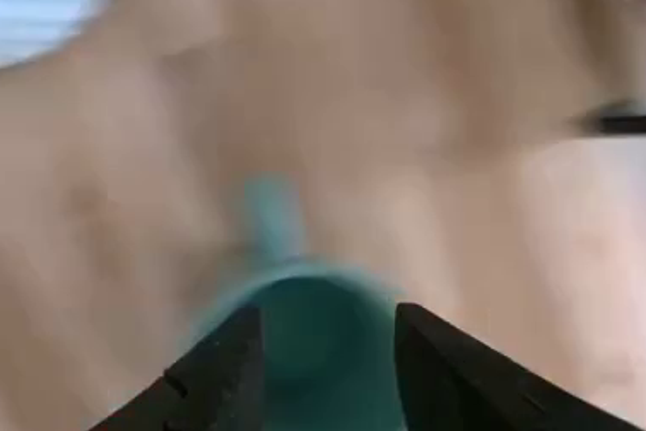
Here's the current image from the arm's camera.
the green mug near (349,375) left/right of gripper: right
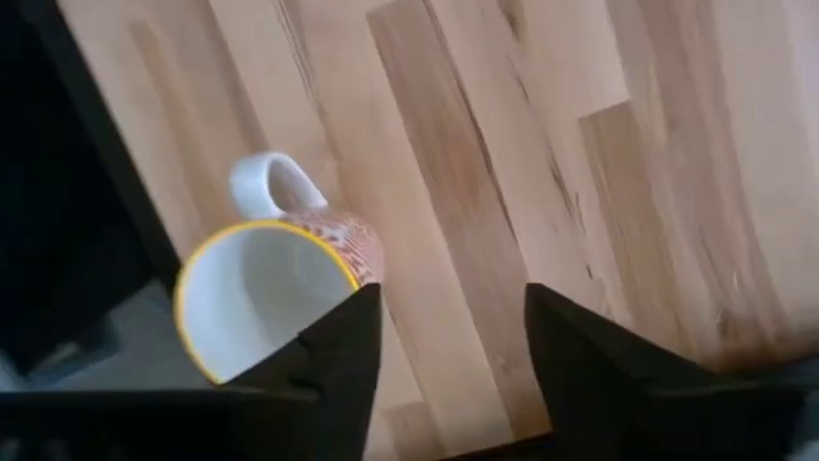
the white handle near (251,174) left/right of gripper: left
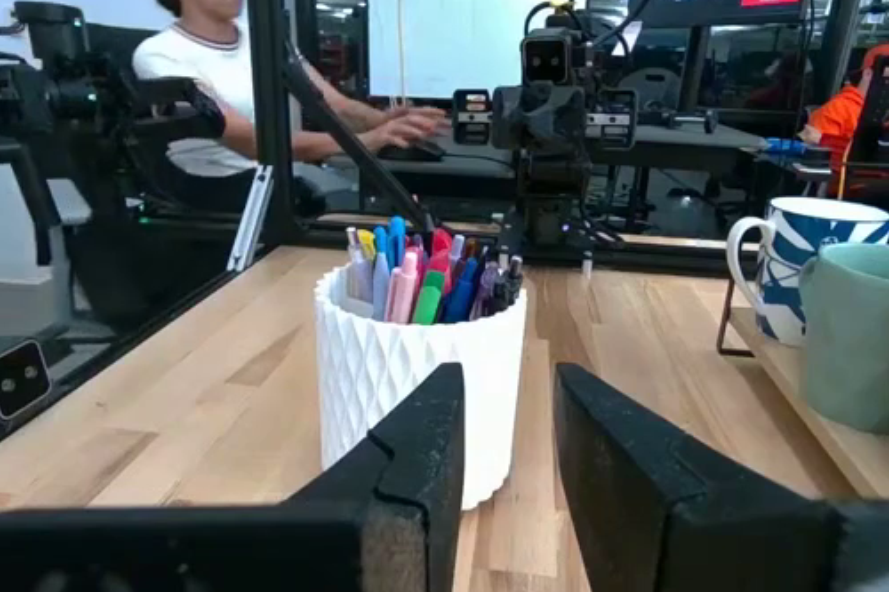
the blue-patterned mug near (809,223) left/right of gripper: right
